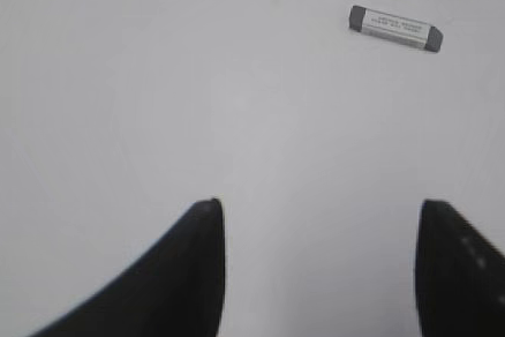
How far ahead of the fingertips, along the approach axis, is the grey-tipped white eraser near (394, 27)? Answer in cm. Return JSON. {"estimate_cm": 27.6}
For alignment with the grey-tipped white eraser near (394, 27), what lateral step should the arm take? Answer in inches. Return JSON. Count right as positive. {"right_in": 2.2}
